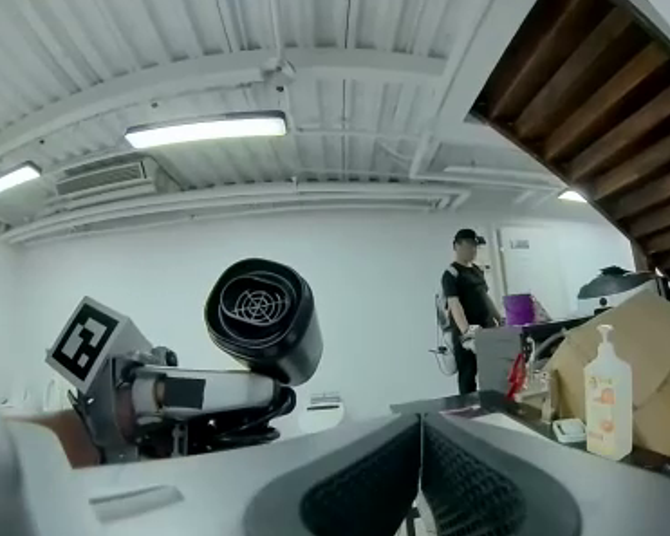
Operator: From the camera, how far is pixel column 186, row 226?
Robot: 3.22 m
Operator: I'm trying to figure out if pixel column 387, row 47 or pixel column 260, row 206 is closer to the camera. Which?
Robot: pixel column 387, row 47
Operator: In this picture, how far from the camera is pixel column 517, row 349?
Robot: 1.04 m
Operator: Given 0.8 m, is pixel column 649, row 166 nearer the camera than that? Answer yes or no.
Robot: no
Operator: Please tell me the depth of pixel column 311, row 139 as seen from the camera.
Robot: 2.53 m
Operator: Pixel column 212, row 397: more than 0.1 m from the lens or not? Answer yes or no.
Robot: yes
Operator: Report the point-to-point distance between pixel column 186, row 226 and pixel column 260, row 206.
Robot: 0.94 m
